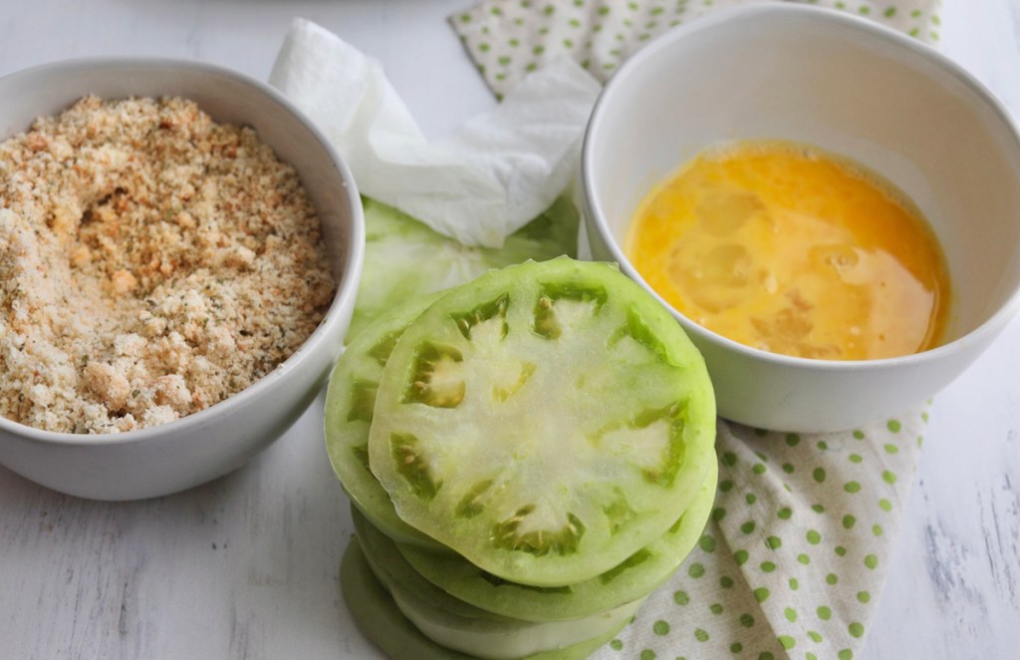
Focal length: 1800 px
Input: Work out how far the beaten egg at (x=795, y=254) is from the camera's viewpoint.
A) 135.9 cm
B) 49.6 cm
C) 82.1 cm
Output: B) 49.6 cm
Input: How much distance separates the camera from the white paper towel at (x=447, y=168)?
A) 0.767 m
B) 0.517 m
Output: B) 0.517 m
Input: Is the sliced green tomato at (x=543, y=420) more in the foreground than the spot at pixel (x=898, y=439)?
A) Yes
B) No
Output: A) Yes
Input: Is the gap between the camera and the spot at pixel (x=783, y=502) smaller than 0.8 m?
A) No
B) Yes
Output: B) Yes
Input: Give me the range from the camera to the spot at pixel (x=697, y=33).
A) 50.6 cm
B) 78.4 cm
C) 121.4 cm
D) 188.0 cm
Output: A) 50.6 cm
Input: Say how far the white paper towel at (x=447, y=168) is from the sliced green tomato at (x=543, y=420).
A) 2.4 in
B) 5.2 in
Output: B) 5.2 in
